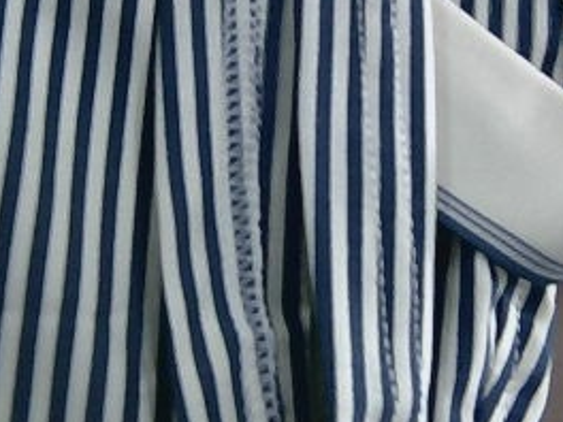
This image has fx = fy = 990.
Question: How far away from the viewer does point (101,350) sit?
Answer: about 6.9 inches

Question: What depth would a depth sensor at the camera report for point (267,5)?
Answer: about 7.5 inches

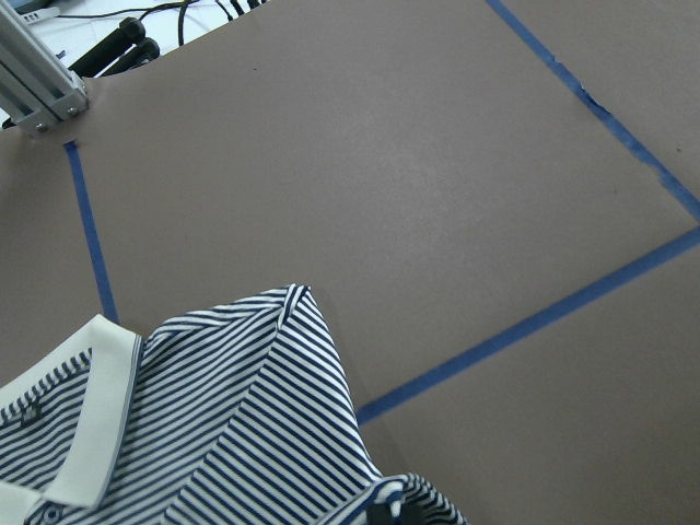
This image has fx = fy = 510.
Question: How far away from the viewer does point (543,214) sit?
Answer: about 13.9 inches

Question: What depth would a depth sensor at the camera report for point (597,249)?
Answer: about 13.1 inches

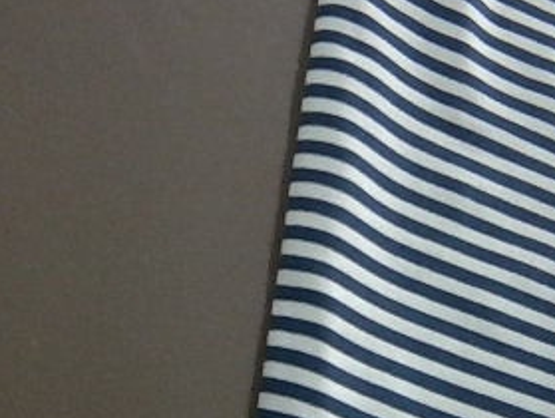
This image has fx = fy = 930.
Question: How far away from the viewer does point (369,202) sit?
Answer: about 8.1 inches

Question: What depth would a depth sensor at the camera report for point (518,319)?
Answer: about 8.4 inches

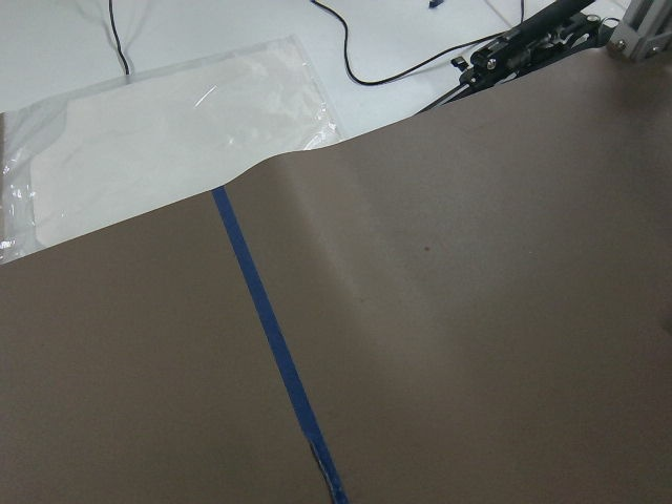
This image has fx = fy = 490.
Question: How far away from the viewer does point (15,446) sit?
Answer: about 11.6 inches

Question: What depth would a depth sensor at the camera report for point (655,311)?
Answer: about 12.5 inches

